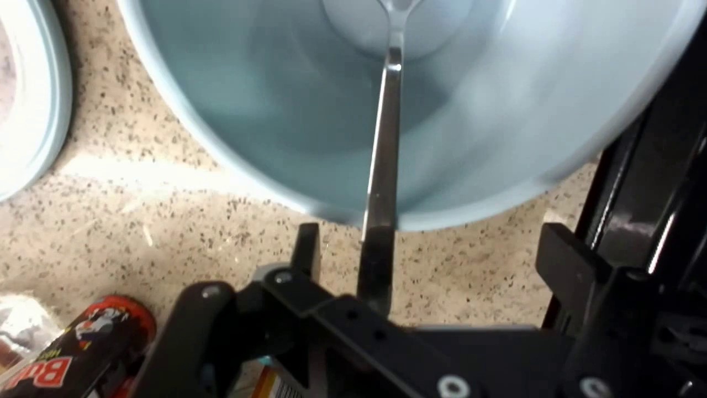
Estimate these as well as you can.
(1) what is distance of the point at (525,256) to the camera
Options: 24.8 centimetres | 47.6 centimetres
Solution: 24.8 centimetres
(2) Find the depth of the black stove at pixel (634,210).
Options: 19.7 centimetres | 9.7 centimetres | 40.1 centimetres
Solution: 19.7 centimetres
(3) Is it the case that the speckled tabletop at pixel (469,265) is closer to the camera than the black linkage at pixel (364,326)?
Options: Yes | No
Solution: No
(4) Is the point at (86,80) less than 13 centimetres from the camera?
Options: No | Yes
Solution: No
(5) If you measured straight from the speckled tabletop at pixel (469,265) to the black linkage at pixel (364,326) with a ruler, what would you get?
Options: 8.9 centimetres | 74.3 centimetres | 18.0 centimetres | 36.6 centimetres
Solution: 18.0 centimetres
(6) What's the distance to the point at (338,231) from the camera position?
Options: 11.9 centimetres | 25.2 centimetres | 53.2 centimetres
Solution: 25.2 centimetres
